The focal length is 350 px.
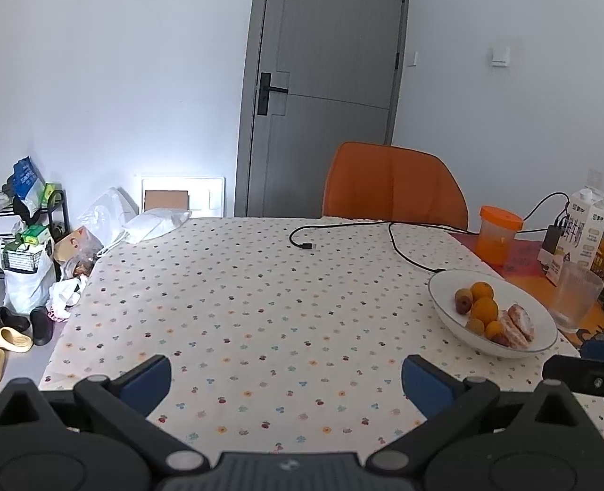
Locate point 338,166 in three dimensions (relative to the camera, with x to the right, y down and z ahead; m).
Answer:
(0.099, -0.216, 0.942)

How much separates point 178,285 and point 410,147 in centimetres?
166.4

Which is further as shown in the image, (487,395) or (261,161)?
(261,161)

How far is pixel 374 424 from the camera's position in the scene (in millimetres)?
279

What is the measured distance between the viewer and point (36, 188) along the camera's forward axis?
1.450m

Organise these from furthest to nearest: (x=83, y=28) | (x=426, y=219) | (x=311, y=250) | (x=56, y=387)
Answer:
(x=83, y=28), (x=426, y=219), (x=311, y=250), (x=56, y=387)

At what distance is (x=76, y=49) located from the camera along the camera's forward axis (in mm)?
1354

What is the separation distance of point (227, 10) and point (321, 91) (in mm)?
681

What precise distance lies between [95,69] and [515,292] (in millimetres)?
1981

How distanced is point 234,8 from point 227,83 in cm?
42.8

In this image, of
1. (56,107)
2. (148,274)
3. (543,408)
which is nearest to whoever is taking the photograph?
(543,408)

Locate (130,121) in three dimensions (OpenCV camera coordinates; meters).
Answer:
(-0.894, -0.673, 1.617)

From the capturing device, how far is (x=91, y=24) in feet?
4.335

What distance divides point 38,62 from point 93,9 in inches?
16.17

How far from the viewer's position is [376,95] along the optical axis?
1877mm

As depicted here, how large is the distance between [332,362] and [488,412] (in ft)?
0.950

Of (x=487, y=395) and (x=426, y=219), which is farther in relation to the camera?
(x=426, y=219)

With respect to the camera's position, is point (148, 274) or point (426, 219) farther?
point (426, 219)

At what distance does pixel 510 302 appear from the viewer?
18.78 inches

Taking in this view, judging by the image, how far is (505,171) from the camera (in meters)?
1.158

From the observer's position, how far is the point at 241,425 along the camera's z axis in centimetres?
26.3

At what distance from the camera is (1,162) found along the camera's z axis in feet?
4.704

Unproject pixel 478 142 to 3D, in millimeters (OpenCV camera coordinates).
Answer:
(733, -441, 1288)
